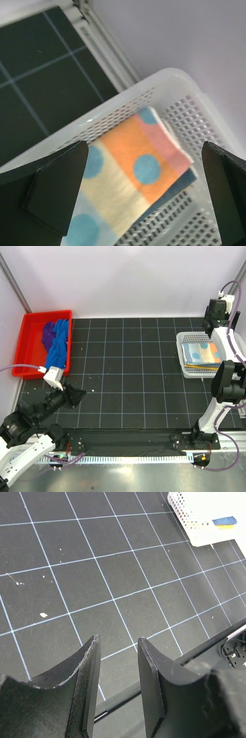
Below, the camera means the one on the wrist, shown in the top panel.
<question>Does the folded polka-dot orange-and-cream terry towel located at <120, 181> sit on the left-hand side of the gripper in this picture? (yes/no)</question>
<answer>Yes.</answer>
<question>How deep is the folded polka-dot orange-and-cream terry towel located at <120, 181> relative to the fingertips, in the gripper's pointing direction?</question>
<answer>44 mm.</answer>
